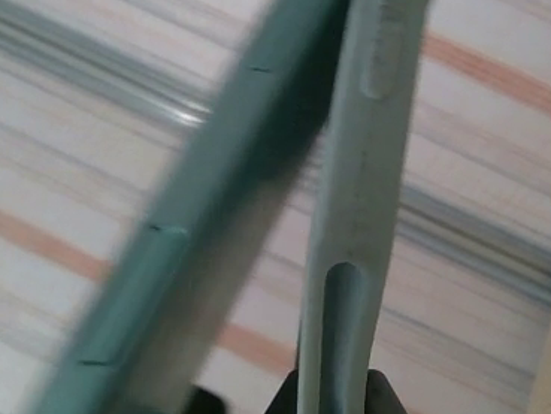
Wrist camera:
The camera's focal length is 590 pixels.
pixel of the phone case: x=383, y=147
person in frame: 0
